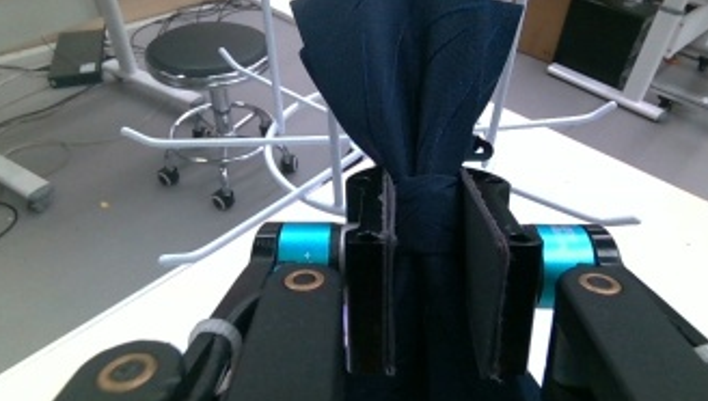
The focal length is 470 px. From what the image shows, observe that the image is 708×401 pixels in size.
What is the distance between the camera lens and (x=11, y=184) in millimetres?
1351

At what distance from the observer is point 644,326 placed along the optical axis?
61 mm

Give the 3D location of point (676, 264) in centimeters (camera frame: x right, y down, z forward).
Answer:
(29.8, 5.9, 41.7)

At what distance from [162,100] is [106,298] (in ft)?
2.897

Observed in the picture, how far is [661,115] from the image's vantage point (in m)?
1.750

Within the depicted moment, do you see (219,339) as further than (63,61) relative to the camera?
No

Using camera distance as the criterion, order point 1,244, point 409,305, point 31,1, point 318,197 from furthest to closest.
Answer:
point 31,1, point 1,244, point 318,197, point 409,305

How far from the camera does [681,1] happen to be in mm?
1530

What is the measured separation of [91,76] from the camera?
186.5 centimetres

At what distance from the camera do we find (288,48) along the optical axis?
2.191 metres

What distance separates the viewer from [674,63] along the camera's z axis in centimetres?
211.2

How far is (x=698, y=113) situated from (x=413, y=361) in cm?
225.2

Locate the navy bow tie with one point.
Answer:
(404, 67)

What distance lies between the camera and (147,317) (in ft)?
1.297

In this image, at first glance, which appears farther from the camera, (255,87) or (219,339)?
(255,87)

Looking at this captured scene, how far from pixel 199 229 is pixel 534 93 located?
1.444 metres

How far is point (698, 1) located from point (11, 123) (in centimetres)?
278.1

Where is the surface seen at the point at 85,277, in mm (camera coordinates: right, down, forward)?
(-671, 191, 1212)
